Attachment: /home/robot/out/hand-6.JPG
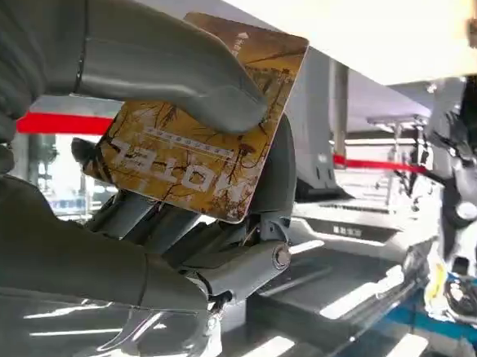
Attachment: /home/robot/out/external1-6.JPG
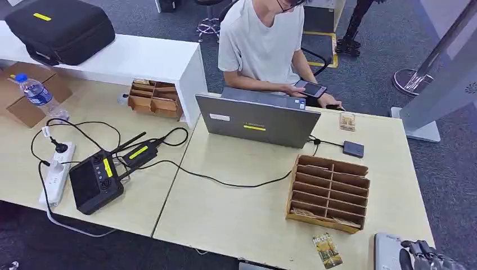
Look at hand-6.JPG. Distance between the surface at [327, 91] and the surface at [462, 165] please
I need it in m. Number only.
0.76
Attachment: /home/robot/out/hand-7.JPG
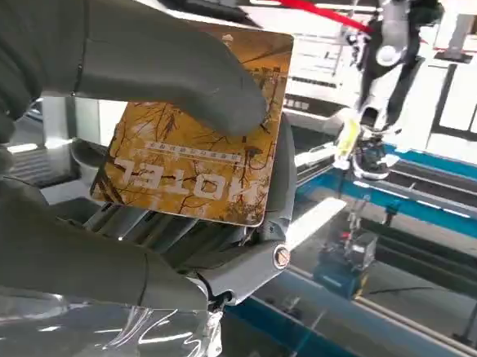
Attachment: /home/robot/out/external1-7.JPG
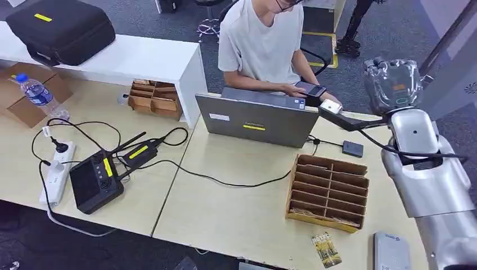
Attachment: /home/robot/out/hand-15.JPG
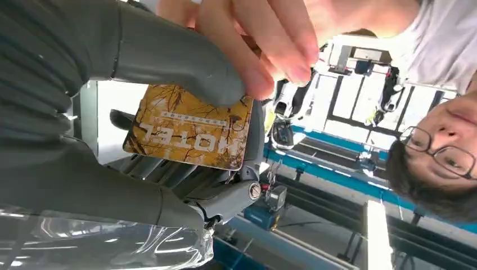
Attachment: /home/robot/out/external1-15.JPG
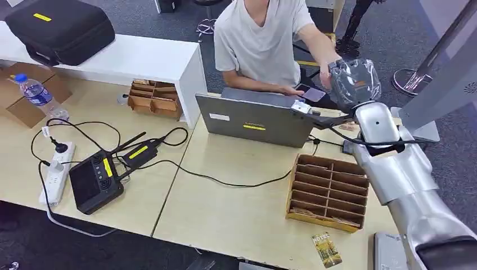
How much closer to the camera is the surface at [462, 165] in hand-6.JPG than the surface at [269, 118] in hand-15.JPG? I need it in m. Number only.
0.32
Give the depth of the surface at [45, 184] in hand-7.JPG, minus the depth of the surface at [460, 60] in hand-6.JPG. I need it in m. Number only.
2.89
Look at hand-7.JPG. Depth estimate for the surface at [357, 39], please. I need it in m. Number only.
5.67
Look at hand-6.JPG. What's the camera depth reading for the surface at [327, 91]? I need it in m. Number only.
1.52
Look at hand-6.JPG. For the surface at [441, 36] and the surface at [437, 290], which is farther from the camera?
surface at [437, 290]
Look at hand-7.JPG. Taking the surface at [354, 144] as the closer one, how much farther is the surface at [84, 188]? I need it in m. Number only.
1.67
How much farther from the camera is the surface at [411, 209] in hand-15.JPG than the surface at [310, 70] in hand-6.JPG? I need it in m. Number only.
2.30
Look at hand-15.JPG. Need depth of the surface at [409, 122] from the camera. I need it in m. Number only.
6.65
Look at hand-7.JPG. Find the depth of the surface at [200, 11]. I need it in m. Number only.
1.10
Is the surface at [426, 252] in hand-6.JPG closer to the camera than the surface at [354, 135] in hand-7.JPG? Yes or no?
no
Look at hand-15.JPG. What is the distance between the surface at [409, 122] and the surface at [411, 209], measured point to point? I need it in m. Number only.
3.85
